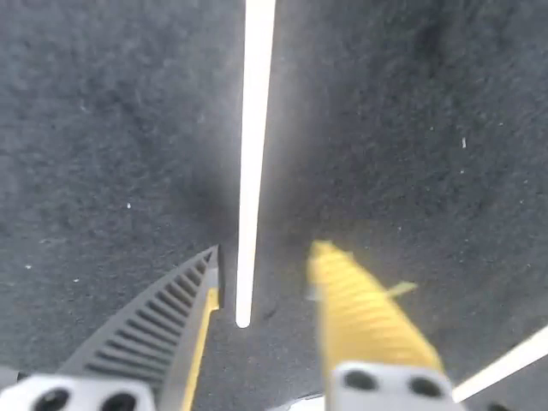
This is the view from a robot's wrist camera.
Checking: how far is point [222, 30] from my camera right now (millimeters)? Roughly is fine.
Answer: 89 millimeters
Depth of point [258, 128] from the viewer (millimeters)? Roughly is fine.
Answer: 106 millimeters
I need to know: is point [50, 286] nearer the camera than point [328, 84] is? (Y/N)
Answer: N
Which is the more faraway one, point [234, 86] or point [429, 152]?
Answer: Point [429, 152]
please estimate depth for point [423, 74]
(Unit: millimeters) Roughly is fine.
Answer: 101 millimeters
